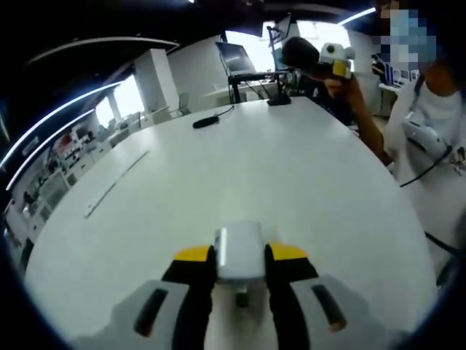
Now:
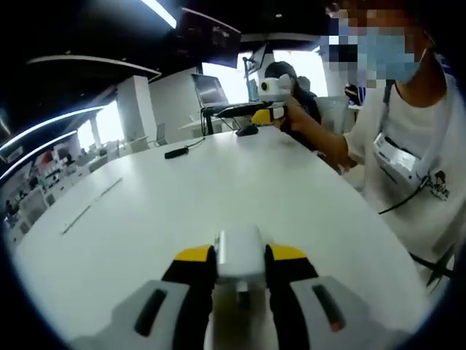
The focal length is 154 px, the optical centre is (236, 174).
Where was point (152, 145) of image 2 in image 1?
[175, 114]
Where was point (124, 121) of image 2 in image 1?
[145, 93]
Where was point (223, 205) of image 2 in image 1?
[265, 186]
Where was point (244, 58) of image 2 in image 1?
[268, 27]
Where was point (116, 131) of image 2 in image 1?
[136, 105]
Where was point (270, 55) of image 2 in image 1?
[295, 25]
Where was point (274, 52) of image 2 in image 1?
[298, 22]
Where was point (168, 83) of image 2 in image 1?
[188, 53]
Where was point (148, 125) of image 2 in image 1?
[170, 95]
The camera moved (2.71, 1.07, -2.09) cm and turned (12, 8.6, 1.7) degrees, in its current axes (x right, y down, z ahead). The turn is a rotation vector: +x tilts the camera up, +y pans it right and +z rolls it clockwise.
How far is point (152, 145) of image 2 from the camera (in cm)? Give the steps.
Same point in image 1: (175, 114)
Lens distortion: too large to triangulate
Depth by eye: about 365.8 cm
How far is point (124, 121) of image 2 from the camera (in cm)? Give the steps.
Same point in image 1: (145, 93)
Lens distortion: too large to triangulate
Depth by eye: about 336.5 cm
